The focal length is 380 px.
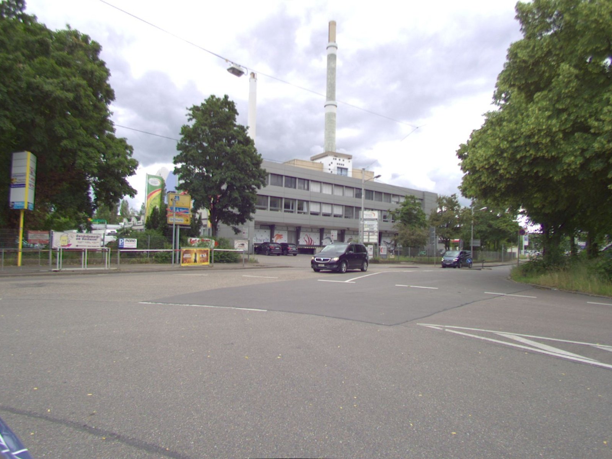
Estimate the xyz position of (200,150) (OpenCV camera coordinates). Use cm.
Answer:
(-711, -515, 2533)

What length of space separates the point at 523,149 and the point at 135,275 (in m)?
16.1

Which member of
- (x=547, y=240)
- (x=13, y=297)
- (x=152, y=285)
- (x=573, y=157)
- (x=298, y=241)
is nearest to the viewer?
(x=13, y=297)

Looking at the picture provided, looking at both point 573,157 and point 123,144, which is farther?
point 123,144

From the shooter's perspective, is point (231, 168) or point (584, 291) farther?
point (231, 168)

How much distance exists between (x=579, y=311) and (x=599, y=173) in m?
8.17

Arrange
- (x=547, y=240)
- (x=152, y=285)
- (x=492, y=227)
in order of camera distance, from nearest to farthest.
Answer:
(x=152, y=285) < (x=547, y=240) < (x=492, y=227)

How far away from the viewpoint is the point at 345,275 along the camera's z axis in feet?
61.2

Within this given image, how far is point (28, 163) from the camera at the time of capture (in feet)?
54.9

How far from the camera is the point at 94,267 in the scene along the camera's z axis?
18.1 meters

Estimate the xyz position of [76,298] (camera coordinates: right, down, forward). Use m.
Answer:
(-5.29, 1.54, 8.60)

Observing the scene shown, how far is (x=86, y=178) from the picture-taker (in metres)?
21.0

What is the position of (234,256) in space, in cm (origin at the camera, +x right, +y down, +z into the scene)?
(-488, 181, 2573)

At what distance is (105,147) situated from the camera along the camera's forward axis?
19.5 metres

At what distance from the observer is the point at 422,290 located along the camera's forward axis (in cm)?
1295

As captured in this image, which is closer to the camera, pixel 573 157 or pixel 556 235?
pixel 573 157

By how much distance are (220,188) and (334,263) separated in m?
12.6

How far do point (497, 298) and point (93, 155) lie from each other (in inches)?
726

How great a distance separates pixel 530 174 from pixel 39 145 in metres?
23.3

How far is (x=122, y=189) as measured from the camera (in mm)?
20399

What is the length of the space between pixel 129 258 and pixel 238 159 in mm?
8974

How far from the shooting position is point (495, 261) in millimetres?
68310

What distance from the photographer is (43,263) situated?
704 inches
